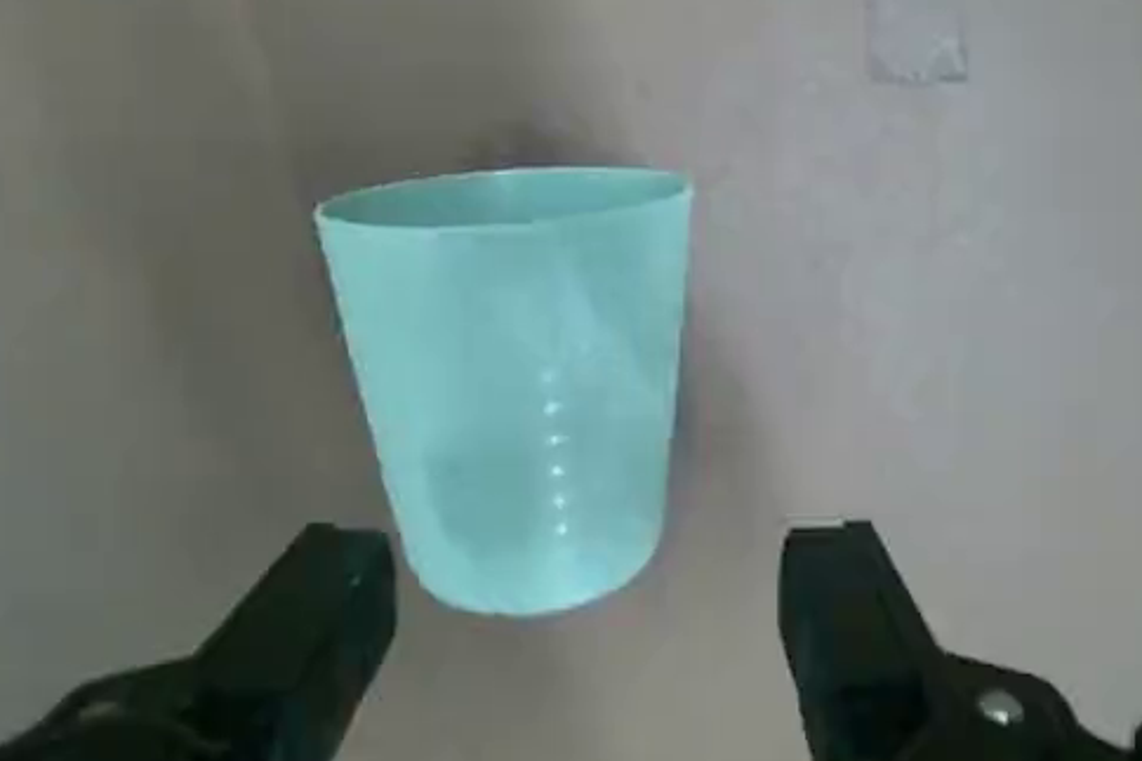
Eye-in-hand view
the green IKEA cup near (512, 302)_width = 2 in
the green IKEA cup near (512, 302) overall length = 4 in
the green IKEA cup near (512, 302) distance to camera = 6 in
